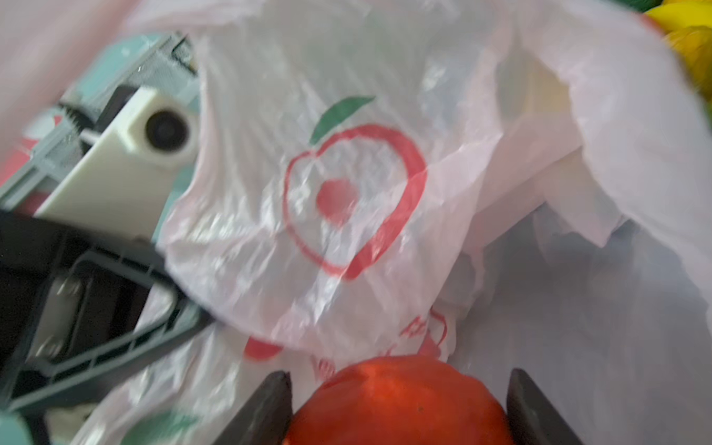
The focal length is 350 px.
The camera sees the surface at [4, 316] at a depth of 15.3 cm.
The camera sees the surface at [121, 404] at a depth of 14.5 cm.
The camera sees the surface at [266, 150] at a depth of 12.8 cm.
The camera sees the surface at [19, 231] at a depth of 15.7 cm.
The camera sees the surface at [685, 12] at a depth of 26.5 cm.
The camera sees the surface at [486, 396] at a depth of 7.7 cm.
